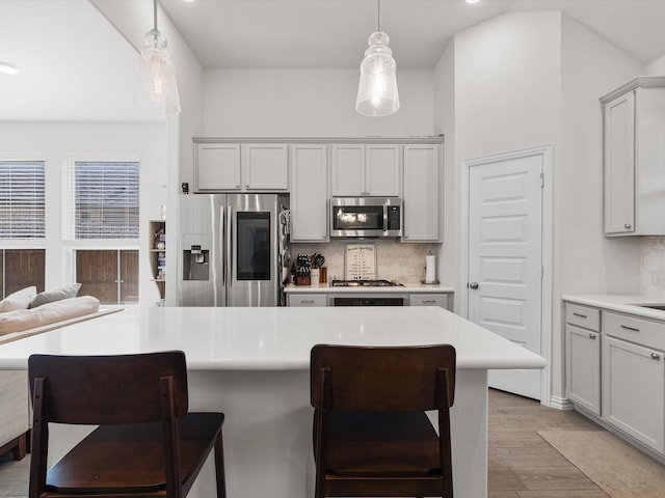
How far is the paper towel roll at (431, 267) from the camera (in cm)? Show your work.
Endpoints: (430, 253), (430, 284)
Physical size: about 31.6 cm
Size in pixels = 284 - 253 = 31 px
Focal length: about 370 px
Distance from the camera = focal length * physical size / size in pixels = 370 * 31.6 / 31 = 377.2 cm
